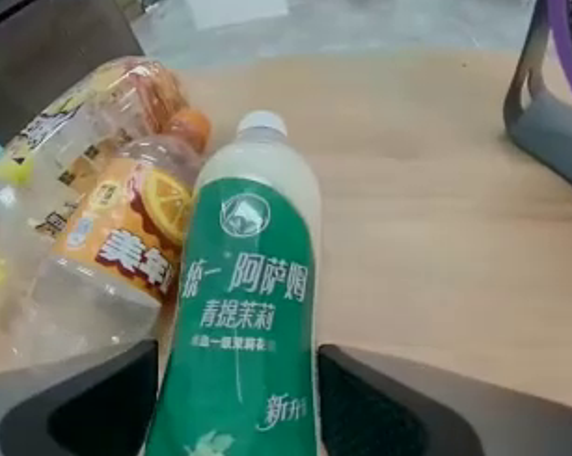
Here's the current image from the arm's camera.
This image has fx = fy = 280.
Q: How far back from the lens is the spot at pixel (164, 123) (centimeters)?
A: Roughly 16.1 cm
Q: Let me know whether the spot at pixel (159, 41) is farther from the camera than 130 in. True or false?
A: False
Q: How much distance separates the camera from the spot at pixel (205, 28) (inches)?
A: Roughly 66.2 in
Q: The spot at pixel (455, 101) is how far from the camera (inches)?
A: Roughly 6.9 in
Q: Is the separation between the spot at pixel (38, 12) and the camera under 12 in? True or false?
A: False
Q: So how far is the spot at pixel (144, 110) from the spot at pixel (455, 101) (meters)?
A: Roughly 0.210 m
